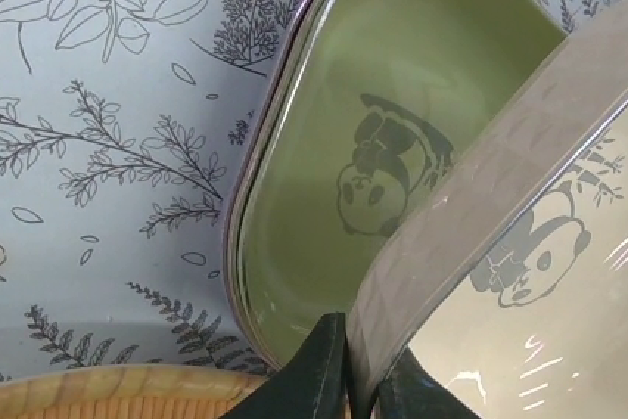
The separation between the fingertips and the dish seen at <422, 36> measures 116 mm.
